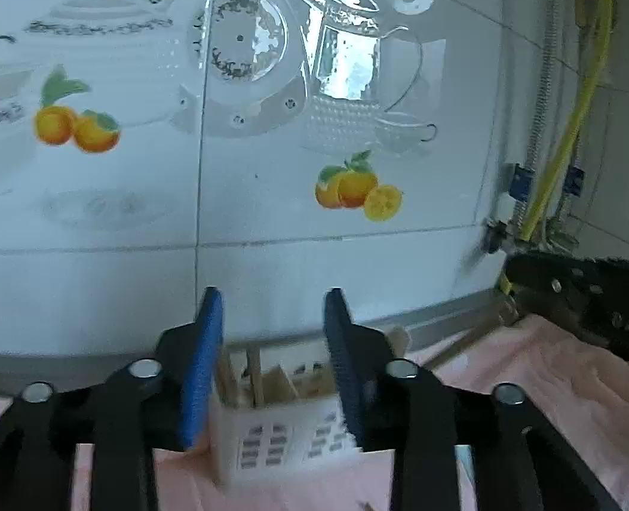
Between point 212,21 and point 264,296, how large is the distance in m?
0.239

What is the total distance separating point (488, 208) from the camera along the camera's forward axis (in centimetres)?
44.2

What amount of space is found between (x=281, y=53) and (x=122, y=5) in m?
0.125

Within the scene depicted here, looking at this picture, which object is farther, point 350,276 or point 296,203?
point 350,276

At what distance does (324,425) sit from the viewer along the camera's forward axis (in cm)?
29.2

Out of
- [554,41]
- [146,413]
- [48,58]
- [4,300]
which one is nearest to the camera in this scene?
[146,413]

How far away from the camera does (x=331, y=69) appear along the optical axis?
0.270 m

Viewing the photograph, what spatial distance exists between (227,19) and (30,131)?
0.165 m

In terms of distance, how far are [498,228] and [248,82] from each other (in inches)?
14.68

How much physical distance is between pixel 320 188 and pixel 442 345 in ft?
0.942

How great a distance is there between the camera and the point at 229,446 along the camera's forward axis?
270mm

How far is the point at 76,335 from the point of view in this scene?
27.3 centimetres

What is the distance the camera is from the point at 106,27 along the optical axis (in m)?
0.182

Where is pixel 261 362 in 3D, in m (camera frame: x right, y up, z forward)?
(-0.044, -0.095, 0.314)

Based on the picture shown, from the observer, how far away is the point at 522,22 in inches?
13.58

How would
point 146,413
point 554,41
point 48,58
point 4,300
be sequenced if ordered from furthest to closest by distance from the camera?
1. point 554,41
2. point 4,300
3. point 48,58
4. point 146,413

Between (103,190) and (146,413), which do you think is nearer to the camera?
(146,413)

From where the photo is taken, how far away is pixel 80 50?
0.181 m

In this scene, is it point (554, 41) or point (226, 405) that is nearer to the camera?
point (226, 405)

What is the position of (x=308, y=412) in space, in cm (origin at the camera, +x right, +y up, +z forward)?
(-0.2, -12.5, 27.3)

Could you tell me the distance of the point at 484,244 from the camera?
46.9cm

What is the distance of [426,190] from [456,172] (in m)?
0.048

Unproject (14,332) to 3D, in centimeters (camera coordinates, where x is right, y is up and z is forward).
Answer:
(-26.0, -8.0, 24.3)
